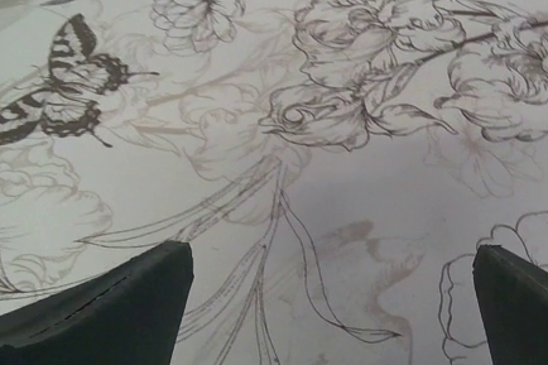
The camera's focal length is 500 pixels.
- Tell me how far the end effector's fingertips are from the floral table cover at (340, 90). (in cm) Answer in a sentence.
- The gap between the jaw tips and the floral table cover at (340, 90) is about 12.0 centimetres.
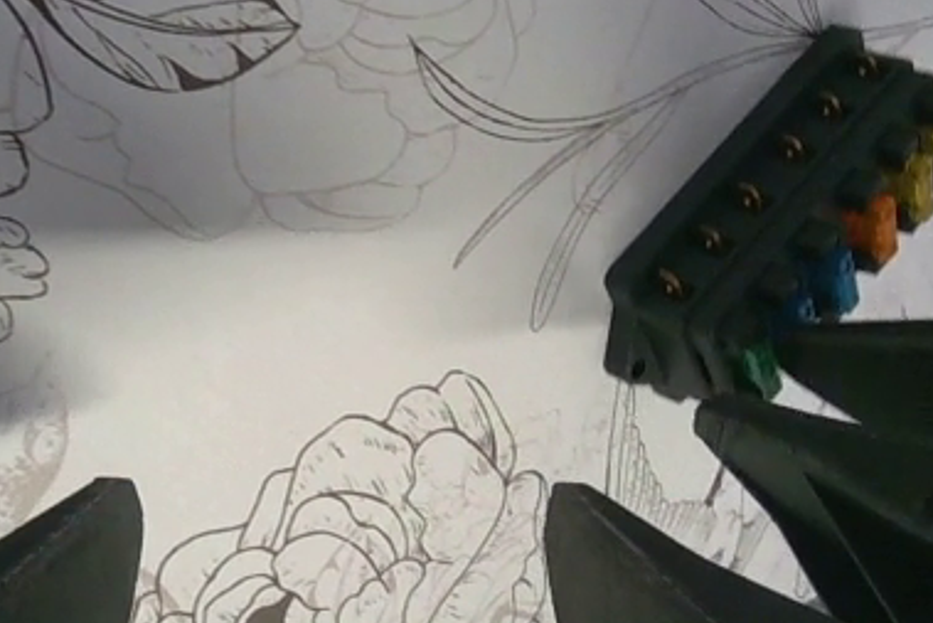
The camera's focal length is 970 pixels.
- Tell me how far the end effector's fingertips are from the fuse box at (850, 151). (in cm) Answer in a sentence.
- The gap between the jaw tips and the fuse box at (850, 151) is about 16.8 centimetres.
